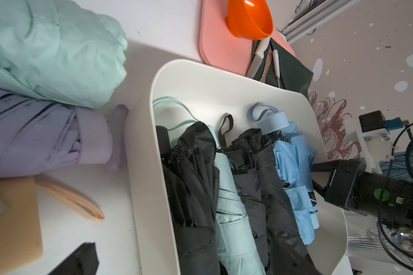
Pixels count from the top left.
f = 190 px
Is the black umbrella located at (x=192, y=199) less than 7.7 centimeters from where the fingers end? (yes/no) yes
